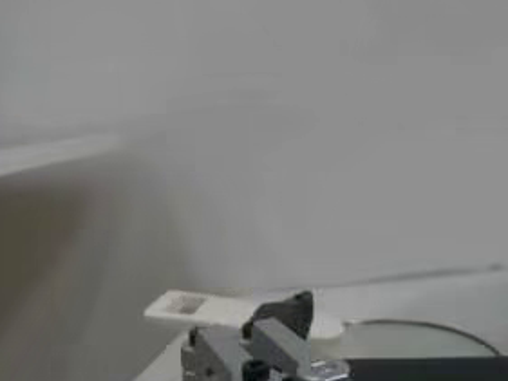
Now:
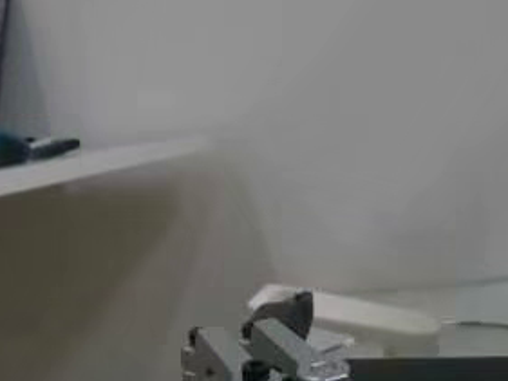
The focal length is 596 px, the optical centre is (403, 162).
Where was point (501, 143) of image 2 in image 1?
[418, 142]
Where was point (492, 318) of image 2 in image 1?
[407, 317]
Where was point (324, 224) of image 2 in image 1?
[241, 224]
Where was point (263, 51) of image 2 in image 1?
[175, 47]
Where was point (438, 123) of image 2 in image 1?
[355, 122]
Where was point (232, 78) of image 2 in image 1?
[143, 75]
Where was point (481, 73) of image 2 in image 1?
[398, 72]
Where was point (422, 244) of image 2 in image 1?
[341, 243]
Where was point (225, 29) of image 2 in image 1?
[134, 24]
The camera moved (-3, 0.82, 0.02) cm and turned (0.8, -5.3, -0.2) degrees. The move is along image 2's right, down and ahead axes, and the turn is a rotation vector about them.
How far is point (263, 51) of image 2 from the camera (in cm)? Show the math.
Same point in image 1: (175, 47)
Lens distortion: small
Corrected for the turn = (175, 47) rotated by (-0.8, 5.3, 0.2) degrees = (237, 58)
Shift in x = 237 - 263 = -26 px
Pixels from centre = 237 - 403 = -166 px
Depth = (focal length * move right - pixels from centre * move ahead) / shift = (596 * (-3) - (-166) * 0.02) / (-26) = (-1788 - (-3.32)) / (-26) = -1784.68 / (-26) = 68.6 cm
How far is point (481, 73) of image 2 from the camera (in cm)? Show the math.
Same point in image 1: (398, 72)
Lens distortion: small
Corrected for the turn = (398, 72) rotated by (-0.8, 5.3, 0.2) degrees = (454, 80)
Shift in x = 454 - 481 = -27 px
Pixels from centre = 454 - 403 = 51 px
Depth = (focal length * move right - pixels from centre * move ahead) / shift = (596 * (-3) - 51 * 0.02) / (-27) = (-1788 - 1.02) / (-27) = -1789.02 / (-27) = 66.3 cm
